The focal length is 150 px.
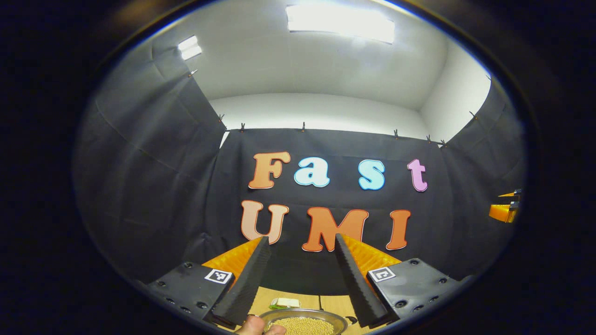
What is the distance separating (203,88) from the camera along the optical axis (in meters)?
2.179

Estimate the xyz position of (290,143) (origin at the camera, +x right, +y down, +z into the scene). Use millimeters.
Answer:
(-58, -230, 1137)

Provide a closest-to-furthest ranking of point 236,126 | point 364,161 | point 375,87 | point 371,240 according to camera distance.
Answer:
point 371,240
point 364,161
point 236,126
point 375,87

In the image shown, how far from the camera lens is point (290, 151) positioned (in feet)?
3.523

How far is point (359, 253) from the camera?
9.7 centimetres

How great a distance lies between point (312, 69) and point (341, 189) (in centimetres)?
216.3

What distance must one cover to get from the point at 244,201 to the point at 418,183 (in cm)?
113.0

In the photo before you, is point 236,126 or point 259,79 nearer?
point 236,126

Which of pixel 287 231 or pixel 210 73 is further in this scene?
pixel 210 73

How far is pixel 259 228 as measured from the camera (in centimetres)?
77.1

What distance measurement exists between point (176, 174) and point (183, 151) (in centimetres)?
18.5

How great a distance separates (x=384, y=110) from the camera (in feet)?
6.514

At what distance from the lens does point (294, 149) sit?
3.564 feet

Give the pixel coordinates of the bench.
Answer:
(302, 299)

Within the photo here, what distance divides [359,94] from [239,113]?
2.160 m

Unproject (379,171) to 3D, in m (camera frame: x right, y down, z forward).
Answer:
(0.519, 0.019, 0.839)

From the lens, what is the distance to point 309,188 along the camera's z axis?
0.867 m

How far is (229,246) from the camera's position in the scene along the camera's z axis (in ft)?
2.380
